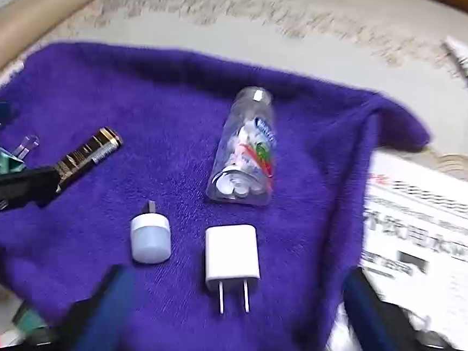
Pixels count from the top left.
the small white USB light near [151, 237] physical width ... 0.023 metres
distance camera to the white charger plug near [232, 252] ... 0.164 metres
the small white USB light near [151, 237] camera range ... 0.176 metres
